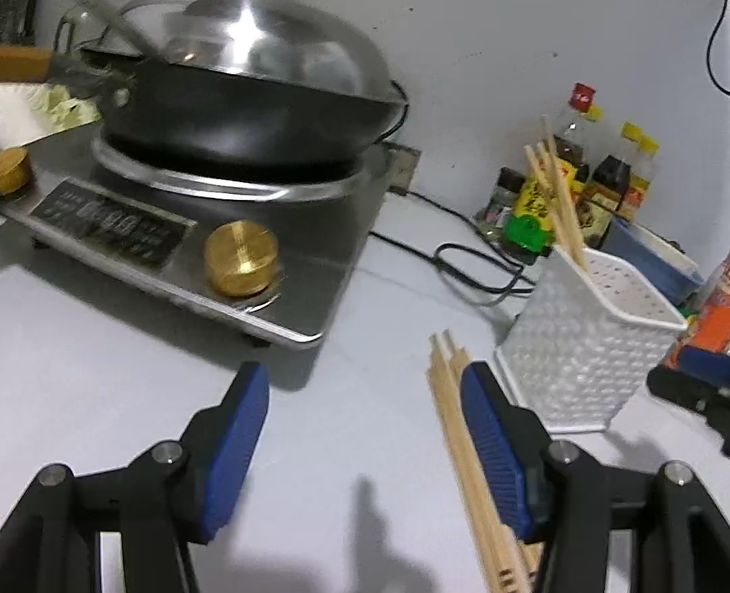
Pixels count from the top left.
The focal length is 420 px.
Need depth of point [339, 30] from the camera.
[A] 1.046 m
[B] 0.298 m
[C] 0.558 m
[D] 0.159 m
[B] 0.298 m
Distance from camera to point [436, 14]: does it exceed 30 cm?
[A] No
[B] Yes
[B] Yes
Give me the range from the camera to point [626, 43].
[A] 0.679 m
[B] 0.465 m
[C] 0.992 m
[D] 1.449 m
[B] 0.465 m
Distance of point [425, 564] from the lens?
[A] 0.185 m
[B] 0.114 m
[A] 0.185 m
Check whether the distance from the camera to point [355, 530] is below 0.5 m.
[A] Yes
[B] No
[A] Yes
